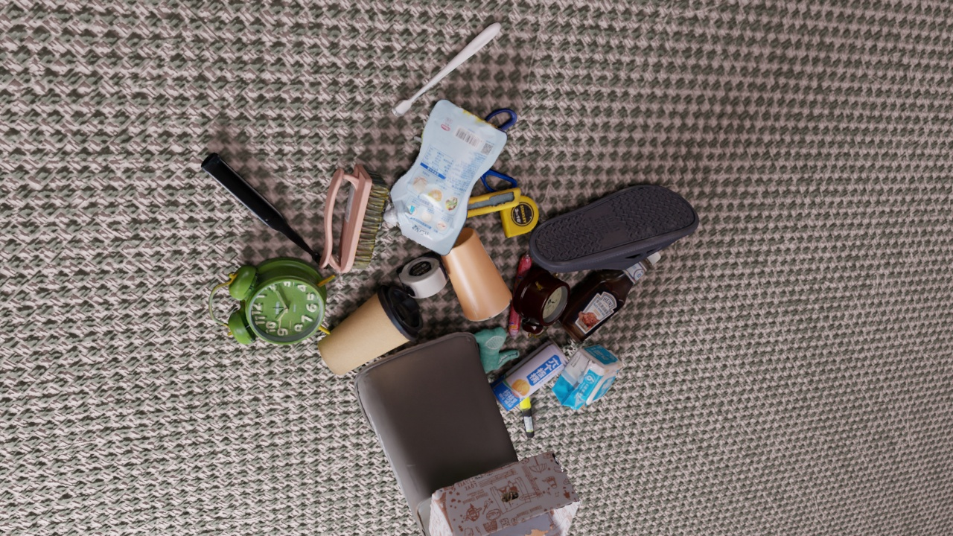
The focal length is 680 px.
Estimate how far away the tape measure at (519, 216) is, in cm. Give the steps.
Edge pixels: (501, 220), (538, 210)
Actual size across the line of sight ≈ 5.7 cm
Apparent size = √((538 − 501)² + (220 − 210)²) = 38 px
Depth = focal length × actual size ÷ apparent size = 680 × 5.7 ÷ 38 = 102.0 cm
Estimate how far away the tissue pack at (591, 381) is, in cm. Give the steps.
Edge pixels: (602, 346), (563, 406)
Actual size across the line of sight ≈ 11.9 cm
Apparent size = √((602 − 563)² + (406 − 346)²) = 72 px
Depth = focal length × actual size ÷ apparent size = 680 × 11.9 ÷ 72 = 112.4 cm
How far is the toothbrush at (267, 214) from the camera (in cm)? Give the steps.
Edge pixels: (206, 158), (318, 262)
Actual size across the line of sight ≈ 19.8 cm
Apparent size = √((318 − 206)² + (262 − 158)²) = 153 px
Depth = focal length × actual size ÷ apparent size = 680 × 19.8 ÷ 153 = 88.0 cm
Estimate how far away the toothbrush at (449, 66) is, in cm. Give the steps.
Edge pixels: (394, 113), (500, 24)
Actual size across the line of sight ≈ 17.9 cm
Apparent size = √((500 − 394)² + (113 − 24)²) = 138 px
Depth = focal length × actual size ÷ apparent size = 680 × 17.9 ÷ 138 = 88.2 cm
